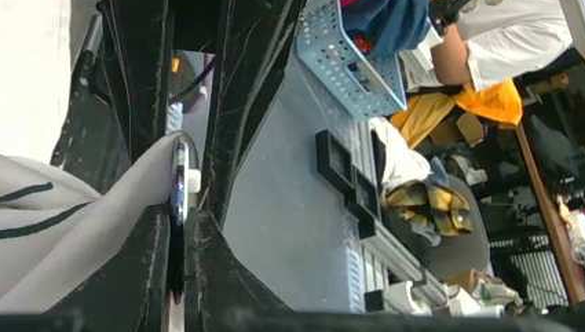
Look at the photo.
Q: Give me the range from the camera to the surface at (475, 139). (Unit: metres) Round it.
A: Depth: 4.38 m.
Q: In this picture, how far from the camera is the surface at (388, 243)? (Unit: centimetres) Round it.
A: Its depth is about 92 cm.
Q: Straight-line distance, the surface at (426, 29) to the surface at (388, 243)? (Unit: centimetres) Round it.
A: I'd say 39 cm.
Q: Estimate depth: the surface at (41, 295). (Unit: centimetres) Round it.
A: I'd estimate 15 cm.
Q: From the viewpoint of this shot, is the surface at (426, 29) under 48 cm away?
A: no
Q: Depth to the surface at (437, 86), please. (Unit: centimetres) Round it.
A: The depth is 194 cm.
